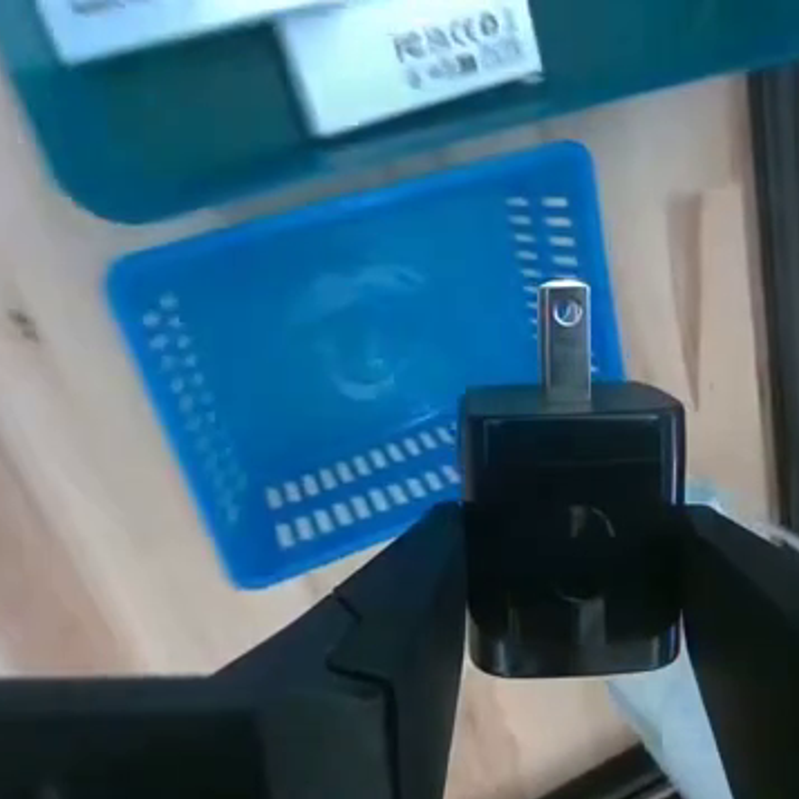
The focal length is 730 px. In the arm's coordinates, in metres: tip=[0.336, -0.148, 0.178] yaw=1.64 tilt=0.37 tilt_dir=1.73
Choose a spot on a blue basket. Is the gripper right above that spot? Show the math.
Blue basket: at (354, 356)
Spot straight below the gripper: (575, 532)
Offset right in the picture ~ 0.000 m
Offset up in the picture ~ -0.020 m (measured parallel to the ground, though from here the point appears above the landing spot)
Picture right, in the arm's axes = (cos(yaw), sin(yaw)) = (cos(1.64), sin(1.64)) = (-0.069, 0.998)
Picture up, in the arm's axes = (-sin(yaw), cos(yaw)) = (-0.998, -0.069)
Move = offset right * picture right + offset up * picture up = 0.000 * (-0.069, 0.998) + (-0.020) * (-0.998, -0.069) = (0.020, 0.001) m
Goal = tip + move = (0.336, -0.148) + (0.020, 0.001) = (0.356, -0.147) m
Length of the move = sqrt(0.020**2 + 0.001**2) = 0.02002 m
Lined up (within 0.02 m)? 0.02002 >= 0.02, so no
